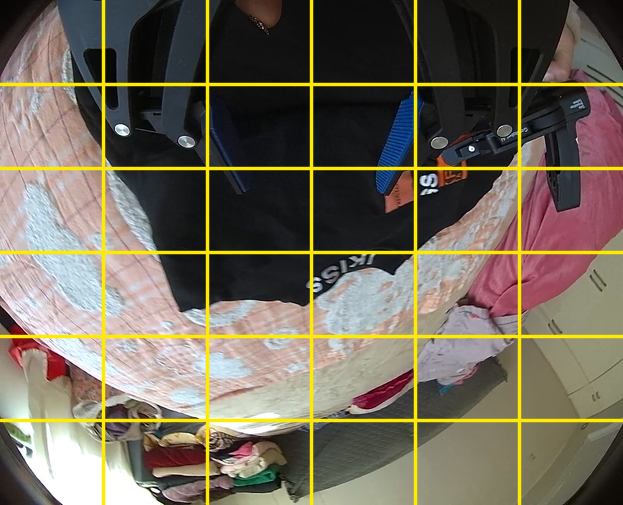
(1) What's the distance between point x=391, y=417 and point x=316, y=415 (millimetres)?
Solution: ~758 mm
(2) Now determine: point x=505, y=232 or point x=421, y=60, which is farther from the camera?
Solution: point x=505, y=232
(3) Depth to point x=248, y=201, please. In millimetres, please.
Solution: ~188 mm
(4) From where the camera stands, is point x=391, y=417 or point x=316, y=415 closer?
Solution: point x=316, y=415
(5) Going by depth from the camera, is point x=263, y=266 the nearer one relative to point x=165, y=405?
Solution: yep
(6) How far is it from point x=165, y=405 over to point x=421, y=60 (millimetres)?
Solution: ~724 mm
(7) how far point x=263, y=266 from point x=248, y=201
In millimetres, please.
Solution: ~74 mm
